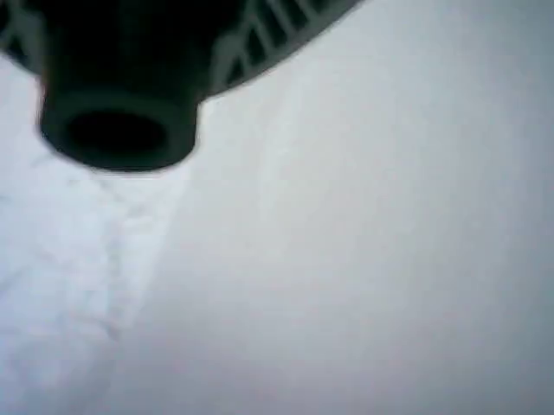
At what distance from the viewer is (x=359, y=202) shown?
0.199 m

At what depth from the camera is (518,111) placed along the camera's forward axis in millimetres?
184

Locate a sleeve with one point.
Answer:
(117, 130)

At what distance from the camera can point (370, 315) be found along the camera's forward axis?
22.2 cm

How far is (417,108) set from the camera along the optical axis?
18.4 cm

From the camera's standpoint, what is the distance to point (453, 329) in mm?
226

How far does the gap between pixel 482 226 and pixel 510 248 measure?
2.1 centimetres

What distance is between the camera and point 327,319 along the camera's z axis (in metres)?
0.223

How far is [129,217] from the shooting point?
0.202 meters

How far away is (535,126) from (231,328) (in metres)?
0.188

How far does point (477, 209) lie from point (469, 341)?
83 millimetres

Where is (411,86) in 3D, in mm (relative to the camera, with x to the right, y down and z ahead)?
(64, -53, 180)

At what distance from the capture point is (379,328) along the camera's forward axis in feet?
0.739

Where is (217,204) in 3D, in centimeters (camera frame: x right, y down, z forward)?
(-2.8, 0.2, 19.9)

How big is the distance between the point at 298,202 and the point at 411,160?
5.9 cm
